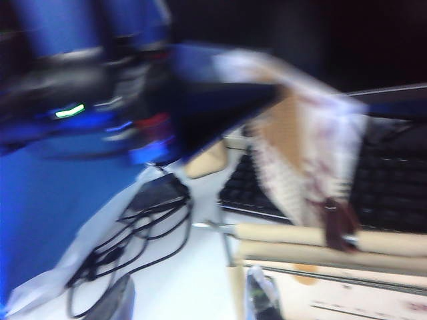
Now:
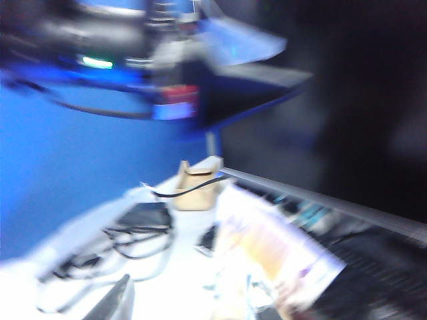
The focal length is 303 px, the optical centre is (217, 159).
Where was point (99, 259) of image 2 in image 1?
[119, 249]
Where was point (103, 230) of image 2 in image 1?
[118, 220]
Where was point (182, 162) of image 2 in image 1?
hidden
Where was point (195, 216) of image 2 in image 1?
[210, 178]
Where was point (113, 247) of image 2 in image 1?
[131, 233]
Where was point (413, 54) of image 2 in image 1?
out of view
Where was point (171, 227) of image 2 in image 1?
[188, 197]
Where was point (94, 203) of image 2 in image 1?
[103, 197]
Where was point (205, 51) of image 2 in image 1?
moved
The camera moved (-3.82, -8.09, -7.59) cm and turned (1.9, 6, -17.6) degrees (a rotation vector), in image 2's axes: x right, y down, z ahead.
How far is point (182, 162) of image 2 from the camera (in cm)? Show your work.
In image 1: hidden, so can't triangulate
Estimated depth ≈ 77.2 cm
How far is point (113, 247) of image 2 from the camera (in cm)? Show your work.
In image 1: (131, 233)
Lens distortion: small
Without the rotation = (131, 233) rotated by (-1.9, -6, 17.6) degrees = (74, 211)
Parallax in x = 74 - 113 = -39 px
Pixels from centre = 74 - 217 = -143 px
Depth = (focal length * move right - pixels from centre * move ahead) / parallax = (303 * (-3.82) - (-143) * (-7.59)) / (-39) = (-1157.46 - 1085.37) / (-39) = -2242.83 / (-39) = 57.5 cm
